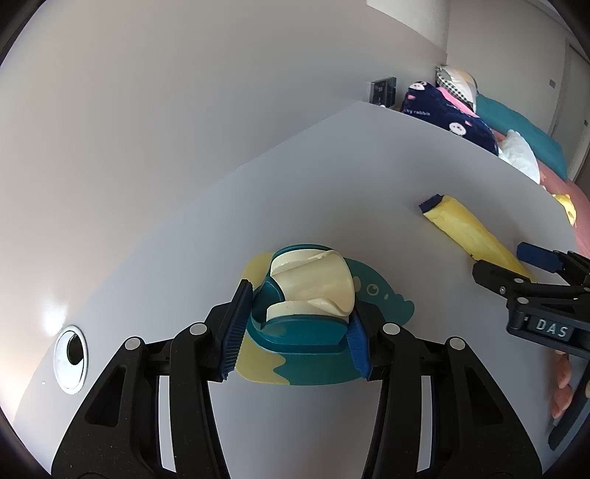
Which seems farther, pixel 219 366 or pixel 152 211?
pixel 152 211

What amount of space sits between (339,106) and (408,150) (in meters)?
0.151

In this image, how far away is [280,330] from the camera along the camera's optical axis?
95 millimetres

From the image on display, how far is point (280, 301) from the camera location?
10.1cm

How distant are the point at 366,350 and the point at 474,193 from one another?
0.245m

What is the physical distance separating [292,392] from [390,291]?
8.2cm

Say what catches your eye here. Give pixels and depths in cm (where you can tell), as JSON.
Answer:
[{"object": "wrapper", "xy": [469, 228], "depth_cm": 14.4}, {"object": "white table", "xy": [331, 183], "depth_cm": 21.2}, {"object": "round cable grommet", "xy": [70, 360]}]

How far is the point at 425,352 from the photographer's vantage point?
6.7cm

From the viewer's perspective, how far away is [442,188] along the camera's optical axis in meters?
0.208

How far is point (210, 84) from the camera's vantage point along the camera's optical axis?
0.508 feet

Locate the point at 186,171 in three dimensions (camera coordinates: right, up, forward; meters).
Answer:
(-0.100, 0.058, 0.184)

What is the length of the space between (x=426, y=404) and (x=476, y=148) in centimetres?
39.7

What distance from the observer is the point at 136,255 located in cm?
16.4

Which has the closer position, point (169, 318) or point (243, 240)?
point (169, 318)

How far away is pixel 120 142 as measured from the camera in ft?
0.391

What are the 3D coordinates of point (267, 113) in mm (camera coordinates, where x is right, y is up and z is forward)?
(-32, 137, 228)

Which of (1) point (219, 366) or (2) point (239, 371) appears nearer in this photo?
(1) point (219, 366)

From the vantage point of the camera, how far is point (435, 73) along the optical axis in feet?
3.632
